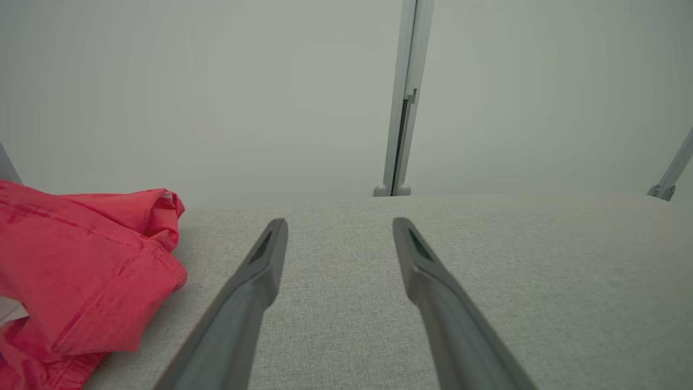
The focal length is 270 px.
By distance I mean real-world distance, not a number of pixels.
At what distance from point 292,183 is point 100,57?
512mm

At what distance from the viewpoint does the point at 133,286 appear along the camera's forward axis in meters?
0.191

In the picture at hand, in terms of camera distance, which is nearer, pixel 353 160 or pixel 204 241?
pixel 204 241

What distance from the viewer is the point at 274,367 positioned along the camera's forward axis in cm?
19.3

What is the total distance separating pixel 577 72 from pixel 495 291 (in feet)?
2.617

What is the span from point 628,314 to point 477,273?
14.3cm

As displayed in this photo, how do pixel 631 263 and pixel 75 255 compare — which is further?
pixel 631 263

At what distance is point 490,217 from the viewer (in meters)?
0.397

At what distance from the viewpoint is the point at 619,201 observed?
0.470m

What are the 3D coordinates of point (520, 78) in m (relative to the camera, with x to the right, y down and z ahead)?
(0.465, -0.346, 0.690)

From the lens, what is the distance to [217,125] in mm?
659

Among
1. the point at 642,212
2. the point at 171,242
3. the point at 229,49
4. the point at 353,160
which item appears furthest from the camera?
the point at 353,160

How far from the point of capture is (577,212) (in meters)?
0.431

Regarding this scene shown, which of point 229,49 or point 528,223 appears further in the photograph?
point 229,49

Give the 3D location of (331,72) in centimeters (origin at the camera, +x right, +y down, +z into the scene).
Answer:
(-3.5, -32.7, 63.3)

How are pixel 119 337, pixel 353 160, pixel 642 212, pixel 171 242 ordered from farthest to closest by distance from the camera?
pixel 353 160, pixel 642 212, pixel 171 242, pixel 119 337

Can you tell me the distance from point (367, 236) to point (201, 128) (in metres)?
0.556

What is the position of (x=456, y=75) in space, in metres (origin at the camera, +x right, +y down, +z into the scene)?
(0.282, -0.341, 0.670)

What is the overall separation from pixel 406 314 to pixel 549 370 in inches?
4.48

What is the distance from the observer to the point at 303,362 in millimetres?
197

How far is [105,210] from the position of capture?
0.215 metres

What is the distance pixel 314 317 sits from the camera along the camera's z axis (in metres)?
0.230

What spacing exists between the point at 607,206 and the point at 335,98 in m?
0.600
